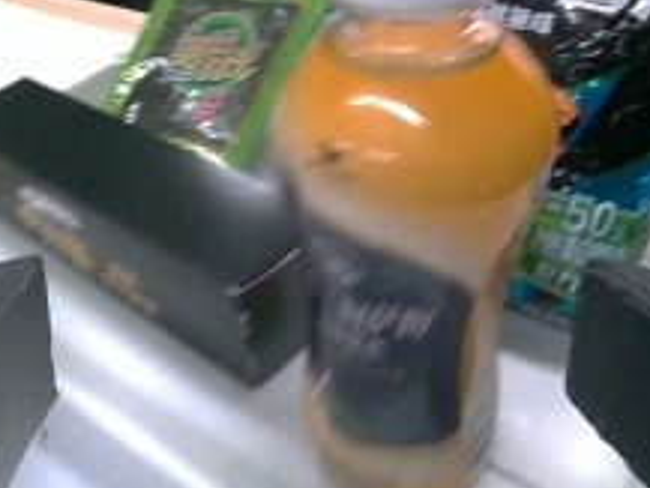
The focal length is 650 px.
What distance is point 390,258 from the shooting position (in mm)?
144

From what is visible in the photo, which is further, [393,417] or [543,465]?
[543,465]

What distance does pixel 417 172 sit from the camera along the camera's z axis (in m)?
0.13

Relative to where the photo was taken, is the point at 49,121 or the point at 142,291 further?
the point at 49,121

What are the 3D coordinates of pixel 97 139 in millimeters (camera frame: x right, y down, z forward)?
(-96, -44, 264)

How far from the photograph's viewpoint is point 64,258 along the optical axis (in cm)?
28.0

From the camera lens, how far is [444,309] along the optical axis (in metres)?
0.15

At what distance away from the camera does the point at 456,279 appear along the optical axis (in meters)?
0.15

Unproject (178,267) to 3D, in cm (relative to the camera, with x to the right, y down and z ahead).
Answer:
(-5.0, 0.8, 21.6)

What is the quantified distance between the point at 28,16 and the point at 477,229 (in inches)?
19.84

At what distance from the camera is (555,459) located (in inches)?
8.44

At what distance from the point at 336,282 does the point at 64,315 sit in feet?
0.52

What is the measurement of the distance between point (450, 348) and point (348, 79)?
0.07 m

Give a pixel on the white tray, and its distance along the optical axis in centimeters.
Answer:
[142, 486], 19.8 centimeters

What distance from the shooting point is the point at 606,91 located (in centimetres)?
20.7

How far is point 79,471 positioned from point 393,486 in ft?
0.34

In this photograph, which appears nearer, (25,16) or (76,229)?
(76,229)

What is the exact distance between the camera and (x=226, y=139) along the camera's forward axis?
318mm
